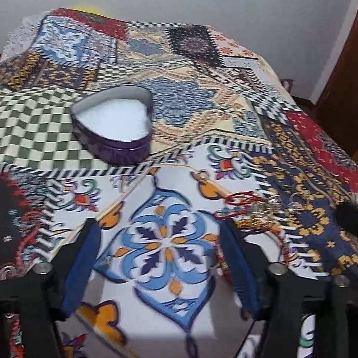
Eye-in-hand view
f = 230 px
1. Determine whether the purple heart-shaped tin located at (114, 126) is positioned at a distance of less than 40 cm from the camera. Answer yes or no.
yes
2. does point (167, 10) sit closer to the lens than point (239, 222) does
Answer yes or no.
no
3. closest to cam between point (59, 274) and point (110, 312)?
point (59, 274)
